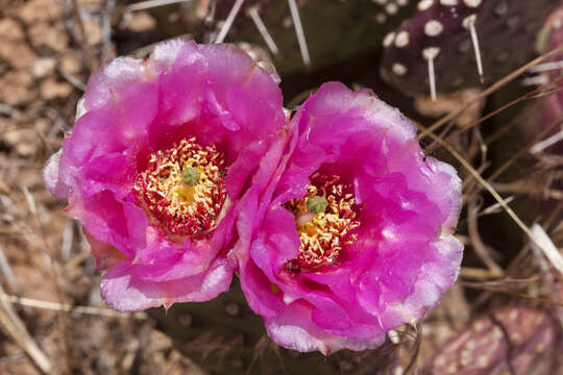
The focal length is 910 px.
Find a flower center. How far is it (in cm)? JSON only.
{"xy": [184, 188], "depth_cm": 25.5}
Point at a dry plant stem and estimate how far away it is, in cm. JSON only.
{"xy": [488, 185], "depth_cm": 29.9}
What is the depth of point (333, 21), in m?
0.379
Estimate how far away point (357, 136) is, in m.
0.236
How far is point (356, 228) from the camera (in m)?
0.253
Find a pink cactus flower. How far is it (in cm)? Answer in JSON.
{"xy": [349, 228], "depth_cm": 25.3}
